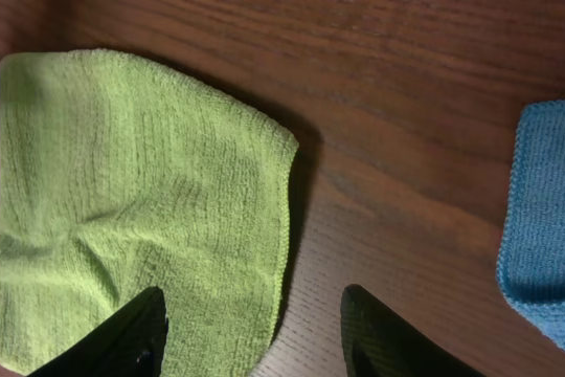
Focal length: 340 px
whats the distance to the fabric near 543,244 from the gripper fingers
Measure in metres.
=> 0.140
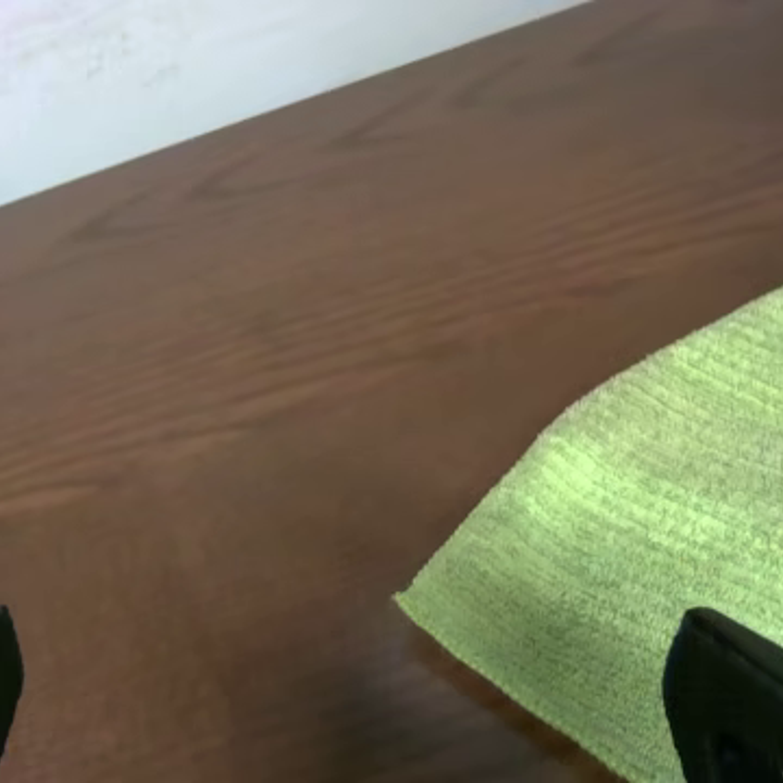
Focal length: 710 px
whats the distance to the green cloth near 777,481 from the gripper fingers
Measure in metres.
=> 0.214
